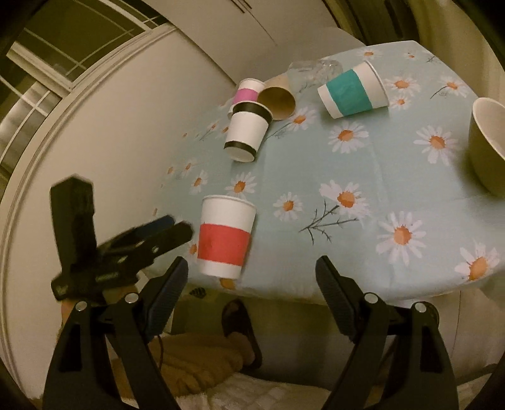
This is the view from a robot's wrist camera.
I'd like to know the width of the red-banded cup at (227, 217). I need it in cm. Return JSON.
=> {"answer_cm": 5.9}
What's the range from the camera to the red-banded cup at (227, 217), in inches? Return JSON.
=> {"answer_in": 8.3}
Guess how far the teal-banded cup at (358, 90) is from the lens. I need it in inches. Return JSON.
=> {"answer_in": 7.2}
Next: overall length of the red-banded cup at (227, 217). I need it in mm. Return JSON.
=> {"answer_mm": 91}
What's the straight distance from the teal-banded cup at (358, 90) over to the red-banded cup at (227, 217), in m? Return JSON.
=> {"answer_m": 0.230}
